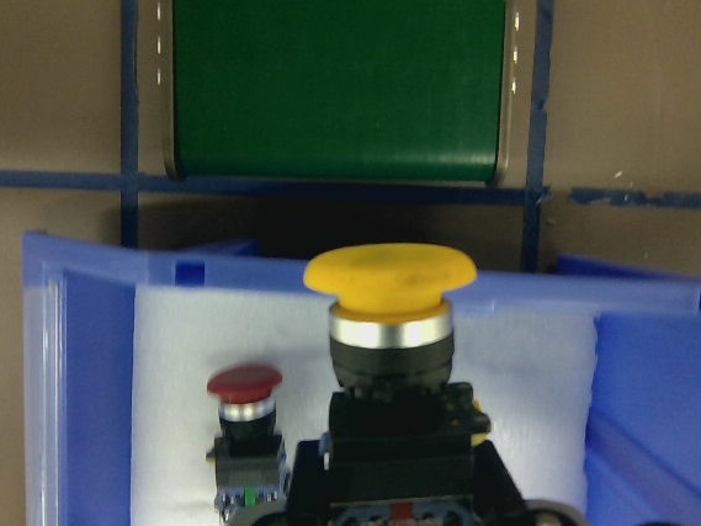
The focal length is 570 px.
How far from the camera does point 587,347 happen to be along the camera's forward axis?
0.319 meters

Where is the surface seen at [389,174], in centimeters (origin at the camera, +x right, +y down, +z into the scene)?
(1.9, -4.3, 27.4)

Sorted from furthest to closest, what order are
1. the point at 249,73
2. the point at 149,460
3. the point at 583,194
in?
the point at 583,194 → the point at 149,460 → the point at 249,73

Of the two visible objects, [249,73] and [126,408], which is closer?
[249,73]

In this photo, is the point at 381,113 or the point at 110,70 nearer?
the point at 381,113

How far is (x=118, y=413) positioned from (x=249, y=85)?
0.187m

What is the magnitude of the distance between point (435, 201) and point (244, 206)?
0.113 m

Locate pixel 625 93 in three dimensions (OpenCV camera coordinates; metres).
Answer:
(0.162, -0.101, 0.339)

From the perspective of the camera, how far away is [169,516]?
32.3cm

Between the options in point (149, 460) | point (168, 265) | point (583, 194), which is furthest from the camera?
point (583, 194)

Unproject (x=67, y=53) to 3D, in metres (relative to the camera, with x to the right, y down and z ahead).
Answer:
(-0.162, -0.120, 0.328)

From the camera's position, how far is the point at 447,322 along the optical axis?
146 mm

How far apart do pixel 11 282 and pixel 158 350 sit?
0.103 m

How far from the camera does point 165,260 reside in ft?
0.659

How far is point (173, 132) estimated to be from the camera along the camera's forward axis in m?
0.265

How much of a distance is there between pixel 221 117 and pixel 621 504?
27.8cm

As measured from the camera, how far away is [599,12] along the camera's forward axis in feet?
1.099

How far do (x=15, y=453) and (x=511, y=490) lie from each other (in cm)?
33.0

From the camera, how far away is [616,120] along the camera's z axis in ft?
1.117

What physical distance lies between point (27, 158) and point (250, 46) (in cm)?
16.3

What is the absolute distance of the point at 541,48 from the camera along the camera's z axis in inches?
13.20

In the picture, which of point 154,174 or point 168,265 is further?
point 154,174

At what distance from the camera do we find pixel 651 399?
27.2 cm
